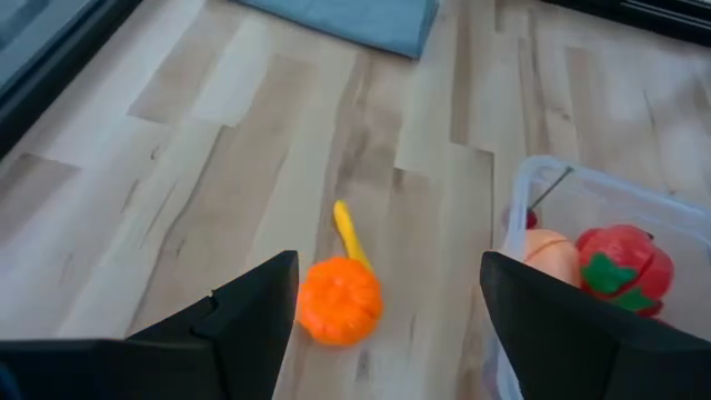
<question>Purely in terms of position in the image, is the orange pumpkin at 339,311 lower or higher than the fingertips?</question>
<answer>lower</answer>
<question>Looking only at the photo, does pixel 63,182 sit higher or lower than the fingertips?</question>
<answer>higher</answer>
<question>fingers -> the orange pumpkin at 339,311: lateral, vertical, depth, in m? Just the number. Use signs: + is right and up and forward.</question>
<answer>-0.021, -0.072, +0.074</answer>
